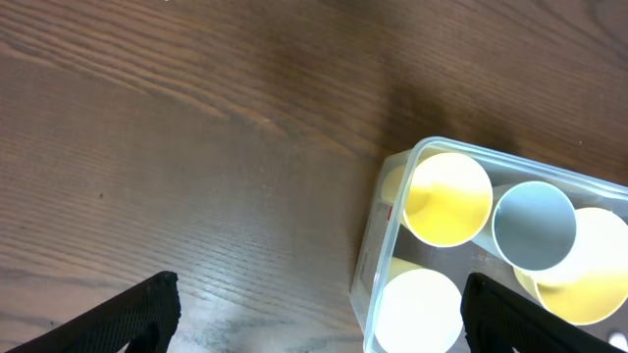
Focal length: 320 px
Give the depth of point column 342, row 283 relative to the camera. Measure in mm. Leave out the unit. 336
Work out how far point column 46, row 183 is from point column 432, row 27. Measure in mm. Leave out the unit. 416
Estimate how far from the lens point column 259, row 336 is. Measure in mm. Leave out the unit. 326
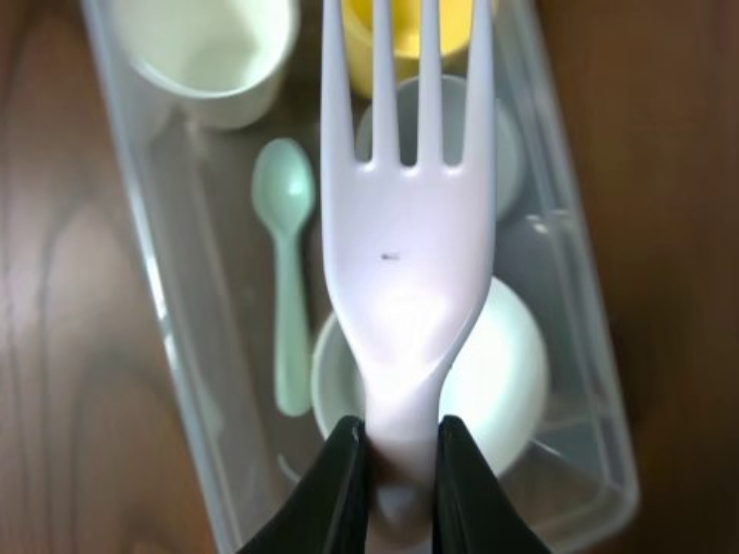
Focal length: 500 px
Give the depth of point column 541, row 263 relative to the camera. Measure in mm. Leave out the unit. 326
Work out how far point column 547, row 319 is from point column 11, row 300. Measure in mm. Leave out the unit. 319
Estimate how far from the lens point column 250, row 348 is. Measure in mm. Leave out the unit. 301
